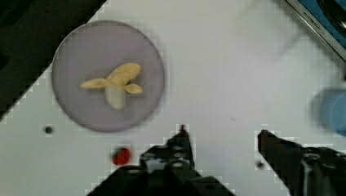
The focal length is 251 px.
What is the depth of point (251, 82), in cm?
55.3
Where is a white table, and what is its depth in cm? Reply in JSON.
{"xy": [228, 73], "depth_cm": 55.5}
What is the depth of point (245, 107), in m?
0.553
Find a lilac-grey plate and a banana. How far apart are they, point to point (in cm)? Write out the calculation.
Lilac-grey plate: at (81, 52), depth ≈ 53.1 cm
Banana: at (116, 83), depth ≈ 52.6 cm
Difference across the image ≈ 9.9 cm
Depth difference = 53.1 − 52.6 = 0.5 cm
Total distance = √(difference across the image² + depth difference²) = √(9.9² + 0.5²) = 9.9 cm
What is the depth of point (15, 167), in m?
0.548
